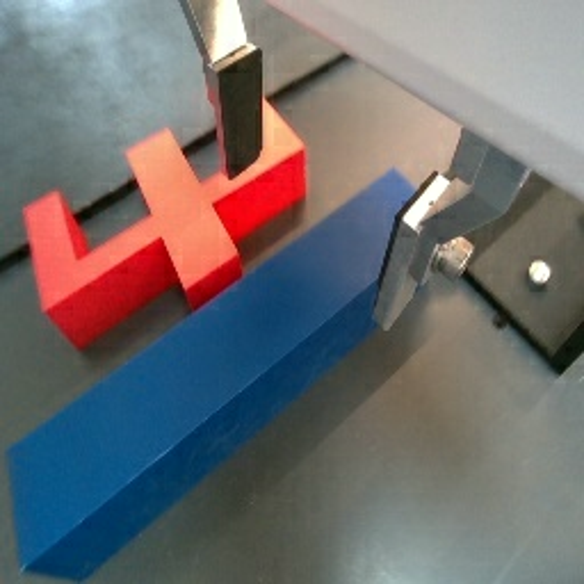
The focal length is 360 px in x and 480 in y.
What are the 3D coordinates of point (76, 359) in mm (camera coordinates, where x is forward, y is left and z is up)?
(196, 115, -27)

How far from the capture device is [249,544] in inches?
5.88

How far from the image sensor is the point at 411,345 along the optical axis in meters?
0.184

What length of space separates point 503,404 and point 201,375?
0.139 metres

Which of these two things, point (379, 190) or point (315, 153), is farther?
point (315, 153)

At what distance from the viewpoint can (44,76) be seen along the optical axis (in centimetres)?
22.7

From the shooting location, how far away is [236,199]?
0.207 meters

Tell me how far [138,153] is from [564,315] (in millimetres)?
248

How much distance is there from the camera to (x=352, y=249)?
0.551 feet

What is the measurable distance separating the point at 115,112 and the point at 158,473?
0.192m

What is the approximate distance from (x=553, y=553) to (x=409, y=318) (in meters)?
0.093

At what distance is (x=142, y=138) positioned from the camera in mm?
250

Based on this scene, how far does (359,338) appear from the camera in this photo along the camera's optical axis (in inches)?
7.21

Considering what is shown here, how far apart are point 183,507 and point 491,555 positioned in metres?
0.129

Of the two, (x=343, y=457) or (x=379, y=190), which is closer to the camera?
(x=343, y=457)

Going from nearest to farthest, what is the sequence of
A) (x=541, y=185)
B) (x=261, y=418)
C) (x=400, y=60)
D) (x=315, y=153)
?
(x=400, y=60), (x=261, y=418), (x=541, y=185), (x=315, y=153)

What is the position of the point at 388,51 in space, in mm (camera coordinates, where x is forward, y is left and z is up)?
(66, -19, 34)

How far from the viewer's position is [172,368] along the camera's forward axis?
0.484 feet

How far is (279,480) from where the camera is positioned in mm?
160

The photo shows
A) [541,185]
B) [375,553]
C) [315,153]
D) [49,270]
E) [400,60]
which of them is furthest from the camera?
[315,153]

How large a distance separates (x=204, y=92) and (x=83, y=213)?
10.7 cm

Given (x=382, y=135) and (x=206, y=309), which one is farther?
(x=382, y=135)

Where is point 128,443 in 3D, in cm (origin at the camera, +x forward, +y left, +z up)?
(13.5, 5.9, -4.2)
